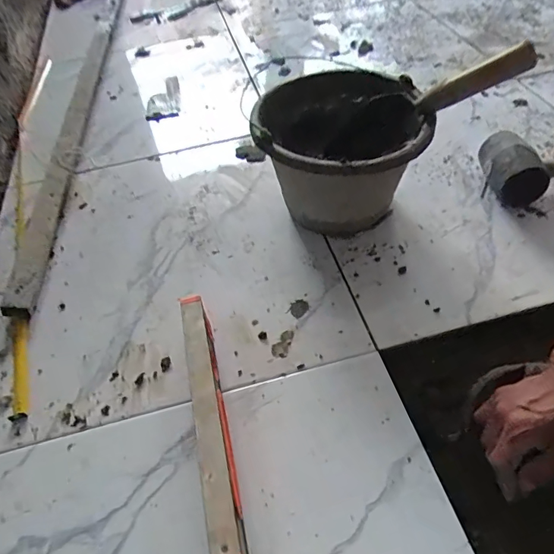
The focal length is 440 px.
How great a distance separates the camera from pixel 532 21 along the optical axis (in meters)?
1.069

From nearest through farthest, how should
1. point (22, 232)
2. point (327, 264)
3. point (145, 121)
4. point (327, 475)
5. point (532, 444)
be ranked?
point (532, 444) < point (327, 475) < point (327, 264) < point (22, 232) < point (145, 121)

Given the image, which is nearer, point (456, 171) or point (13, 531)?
point (13, 531)

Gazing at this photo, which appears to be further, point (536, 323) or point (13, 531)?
point (536, 323)

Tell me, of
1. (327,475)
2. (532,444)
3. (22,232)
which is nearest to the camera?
(532,444)

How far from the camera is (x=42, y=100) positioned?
100.7 centimetres

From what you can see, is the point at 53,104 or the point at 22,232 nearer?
the point at 22,232

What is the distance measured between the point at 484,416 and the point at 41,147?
0.853 m

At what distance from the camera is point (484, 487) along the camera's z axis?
1.472 ft

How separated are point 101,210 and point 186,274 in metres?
0.230

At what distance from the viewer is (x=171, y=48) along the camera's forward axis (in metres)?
1.103

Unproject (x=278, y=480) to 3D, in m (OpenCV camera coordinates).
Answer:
(0.001, 0.200, 0.430)

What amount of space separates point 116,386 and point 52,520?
0.142m

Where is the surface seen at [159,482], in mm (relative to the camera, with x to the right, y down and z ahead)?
(-117, 205, 437)

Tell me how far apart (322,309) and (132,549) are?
1.064 ft

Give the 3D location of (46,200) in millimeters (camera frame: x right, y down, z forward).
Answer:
(-372, -123, 706)

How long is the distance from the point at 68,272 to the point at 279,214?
0.323 metres

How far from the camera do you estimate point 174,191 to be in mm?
754

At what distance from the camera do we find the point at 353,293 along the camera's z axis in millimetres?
574

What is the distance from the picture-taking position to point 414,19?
1131 millimetres

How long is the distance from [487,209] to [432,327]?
240mm

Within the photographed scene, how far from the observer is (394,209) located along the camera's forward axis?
650mm

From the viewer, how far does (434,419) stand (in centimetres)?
49.0
